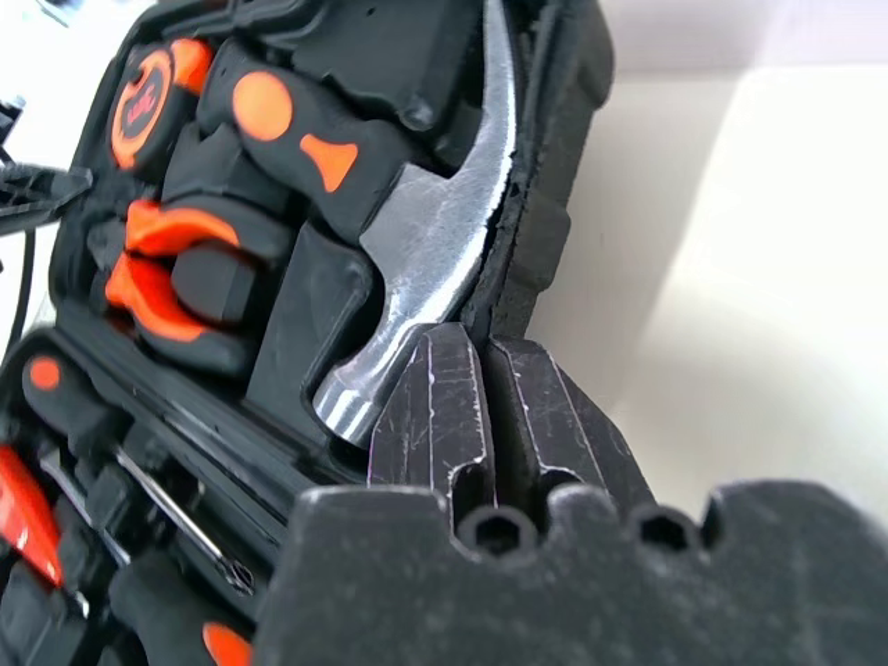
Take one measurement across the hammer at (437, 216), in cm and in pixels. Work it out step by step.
True span ≈ 8.2 cm
Edges: (328, 425), (514, 73)
Span in pixels = √((514 - 328)² + (425 - 73)²) = 398 px
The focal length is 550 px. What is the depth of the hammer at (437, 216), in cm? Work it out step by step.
Distance from the camera = focal length · true span / span in pixels = 550 · 8.2 / 398 = 11.3 cm
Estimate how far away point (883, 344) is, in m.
0.10
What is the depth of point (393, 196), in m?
0.12
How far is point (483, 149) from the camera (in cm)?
10.4
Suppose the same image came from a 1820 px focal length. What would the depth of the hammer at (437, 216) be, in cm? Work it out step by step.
Distance from the camera = focal length · true span / span in pixels = 1820 · 8.2 / 398 = 37.5 cm
